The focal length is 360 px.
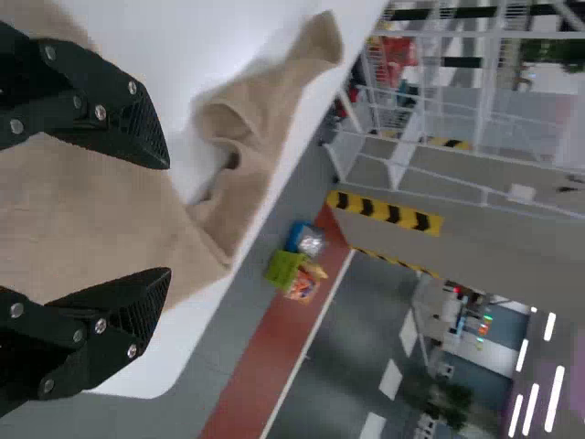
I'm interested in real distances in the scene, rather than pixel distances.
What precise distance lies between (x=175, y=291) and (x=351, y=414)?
5136mm

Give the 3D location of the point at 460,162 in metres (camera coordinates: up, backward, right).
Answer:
(0.368, -2.394, 1.092)

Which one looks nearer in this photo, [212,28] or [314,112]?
[212,28]

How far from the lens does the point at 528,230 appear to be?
2.00m

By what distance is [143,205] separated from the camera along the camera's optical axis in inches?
16.96

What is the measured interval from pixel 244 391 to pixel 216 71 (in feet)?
7.53

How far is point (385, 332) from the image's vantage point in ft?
17.31

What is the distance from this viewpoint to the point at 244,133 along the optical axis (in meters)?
0.50

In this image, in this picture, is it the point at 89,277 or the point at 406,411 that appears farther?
the point at 406,411

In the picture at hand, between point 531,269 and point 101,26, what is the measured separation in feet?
7.83

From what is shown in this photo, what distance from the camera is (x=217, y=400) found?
2.09m

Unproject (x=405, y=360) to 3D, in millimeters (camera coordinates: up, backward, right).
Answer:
(-2954, -7358, 2231)

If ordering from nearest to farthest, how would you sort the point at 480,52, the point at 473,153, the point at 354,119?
the point at 473,153 < the point at 354,119 < the point at 480,52

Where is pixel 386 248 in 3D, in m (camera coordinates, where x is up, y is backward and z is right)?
(-0.243, -2.826, 0.701)

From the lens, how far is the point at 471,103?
257.2 cm

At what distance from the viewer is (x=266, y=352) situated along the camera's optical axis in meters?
2.44

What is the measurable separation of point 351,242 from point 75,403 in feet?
7.27

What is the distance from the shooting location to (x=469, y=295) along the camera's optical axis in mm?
9342

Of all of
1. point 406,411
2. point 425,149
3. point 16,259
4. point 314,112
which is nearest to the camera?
point 16,259

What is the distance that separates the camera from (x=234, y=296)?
197.8cm

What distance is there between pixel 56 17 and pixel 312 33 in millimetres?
391

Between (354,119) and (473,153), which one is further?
(354,119)

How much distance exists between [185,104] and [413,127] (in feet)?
6.91
